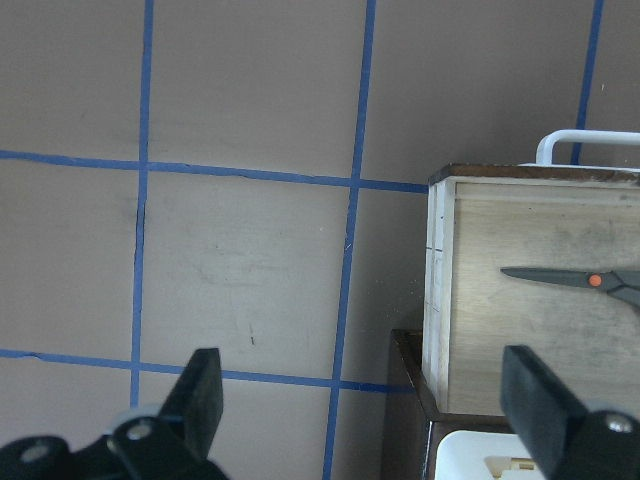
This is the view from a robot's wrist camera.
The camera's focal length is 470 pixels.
does the gripper need to shift left to line up with the scissors
Reply YES or NO. Answer: NO
How far does the hand need to go straight ahead to be even with the scissors? Give it in cm. Answer: 24.6 centimetres
